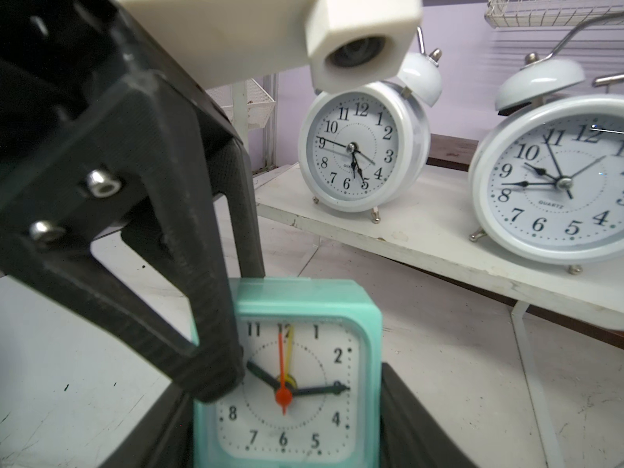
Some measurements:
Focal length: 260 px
<question>The spot at pixel column 409, row 258 closer than 30 cm to the lens?</question>
<answer>Yes</answer>
<question>The spot at pixel column 199, row 22 closer than the spot at pixel column 310, row 127?</question>
<answer>Yes</answer>
<question>Check if the spot at pixel column 286, row 25 is closer to camera than the spot at pixel column 579, row 185.</question>
<answer>Yes</answer>
<question>Give the 3D distance separating the spot at pixel column 199, row 22 and the spot at pixel column 307, row 448. Give it in cm. Leave out the unit.</question>
<answer>12.1</answer>
<question>How far would I have to move to get from the spot at pixel column 57, row 230 to the spot at pixel column 579, row 185 in a straight line? Give it in cm. Leave out the unit.</question>
<answer>22.9</answer>
<question>What's the camera's distance to the spot at pixel column 57, row 230? Give it in cm. Leave out the unit.</question>
<answer>6.2</answer>
